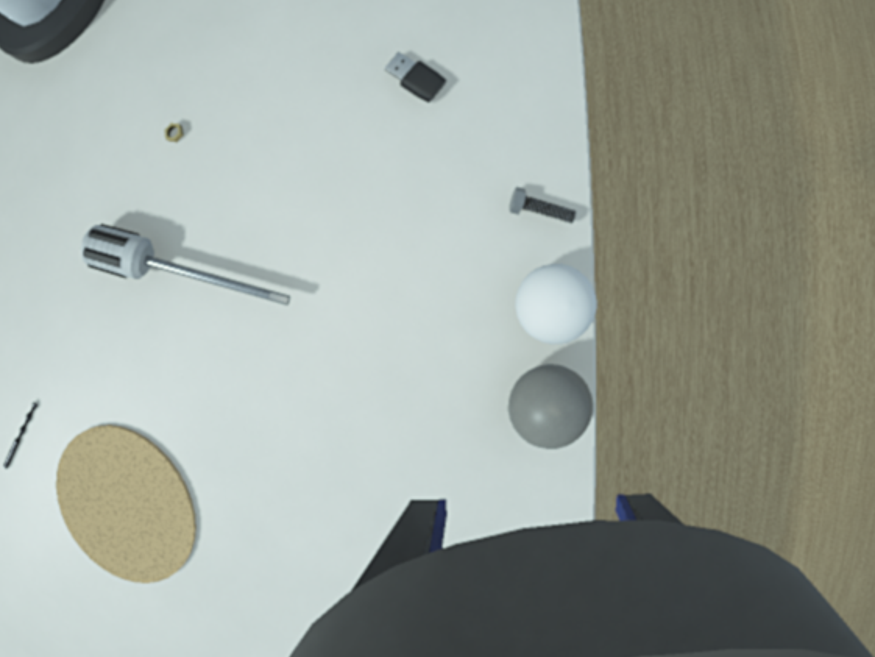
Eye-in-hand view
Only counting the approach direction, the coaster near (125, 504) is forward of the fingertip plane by 4.0 inches.
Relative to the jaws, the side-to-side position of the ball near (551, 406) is 0.7 inches to the right.
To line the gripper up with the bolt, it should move 0.5 inches to the right and 3.3 inches up.
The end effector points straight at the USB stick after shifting 1.9 inches to the left and 6.1 inches up.
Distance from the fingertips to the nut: 10.0 inches.
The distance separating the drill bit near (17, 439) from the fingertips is 12.6 inches.
